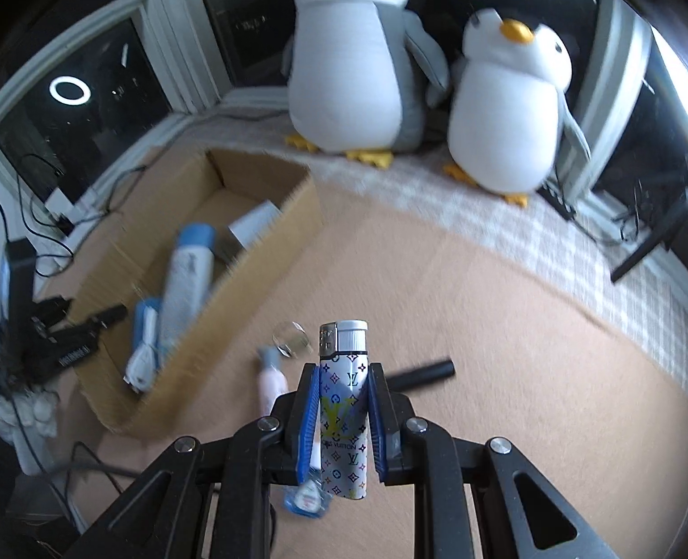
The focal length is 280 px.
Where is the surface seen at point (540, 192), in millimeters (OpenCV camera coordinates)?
(243, -113, 268)

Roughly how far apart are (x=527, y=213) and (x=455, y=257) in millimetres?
125

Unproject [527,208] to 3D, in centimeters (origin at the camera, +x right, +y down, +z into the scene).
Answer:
(21.1, -8.6, 26.0)

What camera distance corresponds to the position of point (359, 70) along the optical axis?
0.713 feet

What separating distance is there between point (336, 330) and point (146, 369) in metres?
0.18

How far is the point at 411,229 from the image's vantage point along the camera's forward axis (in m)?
0.25

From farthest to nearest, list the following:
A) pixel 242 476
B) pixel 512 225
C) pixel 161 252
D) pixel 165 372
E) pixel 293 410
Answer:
1. pixel 161 252
2. pixel 512 225
3. pixel 165 372
4. pixel 293 410
5. pixel 242 476

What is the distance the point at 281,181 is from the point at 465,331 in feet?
0.69

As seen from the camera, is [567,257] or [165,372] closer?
[165,372]

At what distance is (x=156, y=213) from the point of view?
0.25 meters

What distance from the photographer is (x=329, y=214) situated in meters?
0.27

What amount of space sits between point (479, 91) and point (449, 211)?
131 millimetres

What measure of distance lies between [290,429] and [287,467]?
0.043 ft

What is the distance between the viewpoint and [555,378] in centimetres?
16.9

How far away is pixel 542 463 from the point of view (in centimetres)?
13.7

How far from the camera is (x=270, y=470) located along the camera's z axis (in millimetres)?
60

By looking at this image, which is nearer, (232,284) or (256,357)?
(232,284)

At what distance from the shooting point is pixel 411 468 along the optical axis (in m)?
0.06

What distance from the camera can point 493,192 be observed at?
27.5cm

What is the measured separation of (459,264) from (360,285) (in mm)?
91

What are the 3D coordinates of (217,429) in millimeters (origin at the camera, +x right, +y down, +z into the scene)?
(-100, 117, 178)

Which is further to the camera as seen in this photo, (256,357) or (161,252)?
(161,252)

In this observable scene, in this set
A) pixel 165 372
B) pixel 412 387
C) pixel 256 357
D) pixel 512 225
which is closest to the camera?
pixel 165 372
